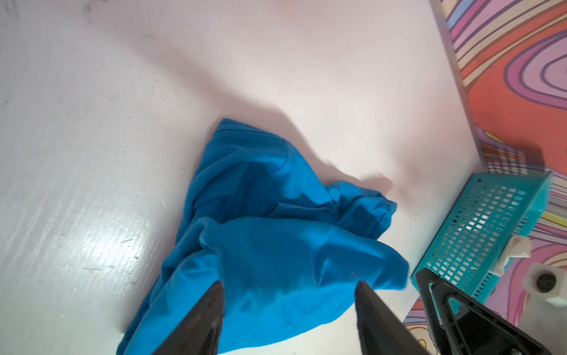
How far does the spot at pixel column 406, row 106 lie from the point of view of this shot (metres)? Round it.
0.26m.
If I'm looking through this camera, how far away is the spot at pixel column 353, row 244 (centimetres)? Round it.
21cm.
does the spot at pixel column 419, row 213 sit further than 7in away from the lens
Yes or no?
Yes.
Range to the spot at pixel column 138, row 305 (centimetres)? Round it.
18cm.
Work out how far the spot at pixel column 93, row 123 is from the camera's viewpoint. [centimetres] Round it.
12cm.
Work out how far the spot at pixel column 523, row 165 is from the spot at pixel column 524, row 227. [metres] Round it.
0.17m.
